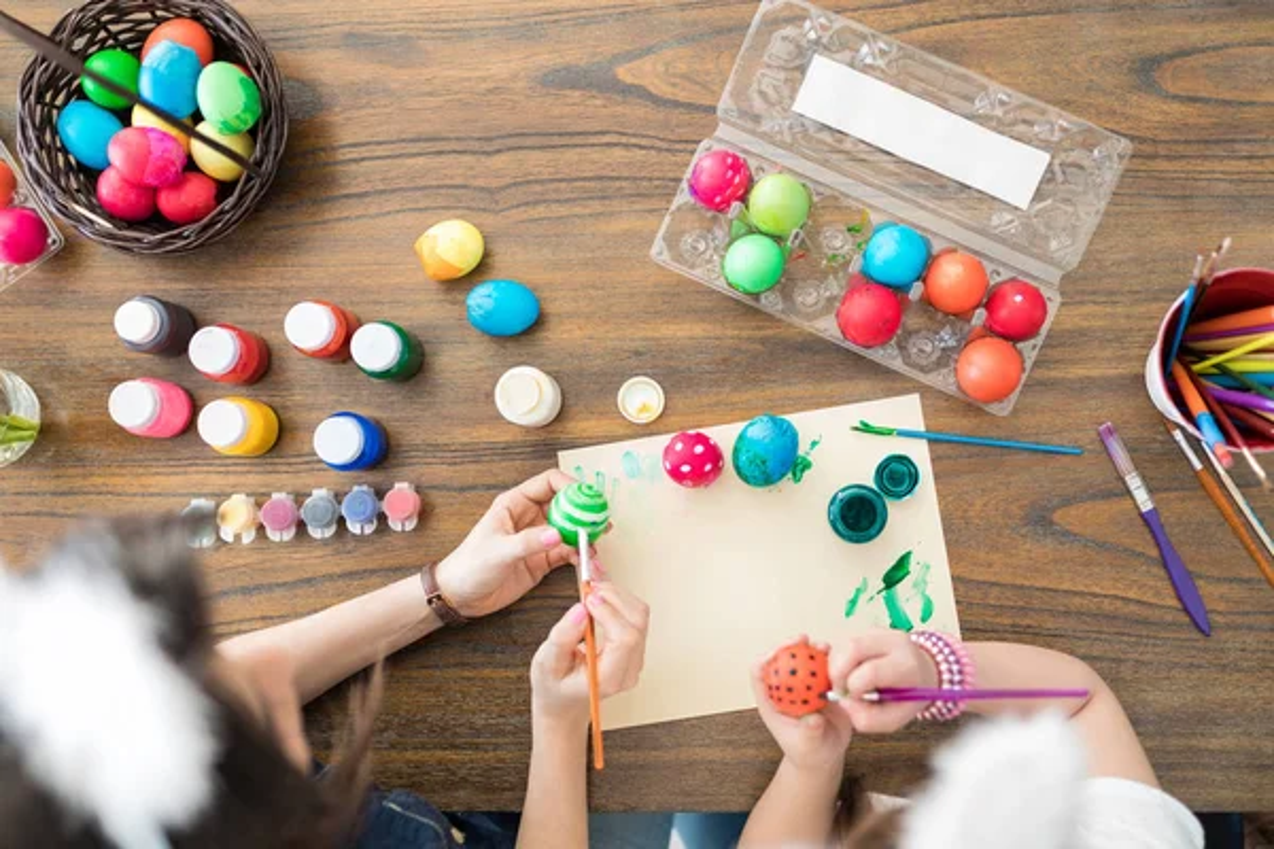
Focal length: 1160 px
The beaded bracelet at 948,671 length? In cm, please. Just the number.
5.9
Longest visible extent of the paintbrush at 954,695? In cm, please. Just the number.
17.2
The pink paint bottle at 151,408 — how wide is it in reality? In cm, please. Just the number.
4.3
Determine the physical width of the paintbrush at 954,695. In cm, please. Just the number.
0.7
Hey, how wide's the red paint bottle at 230,355? In cm, please. Just the number.
4.4
Estimate the yellow paint jar at 238,427's real width, not how big it looks in the image. In cm, please. Just the number.
4.5
Guess how far the beaded bracelet at 948,671 is from the lens. In cm, please. Just the number.
79.3
If I'm looking through this camera, how far away is the yellow paint jar at 238,427? In cm, please. Just the number.
89.1
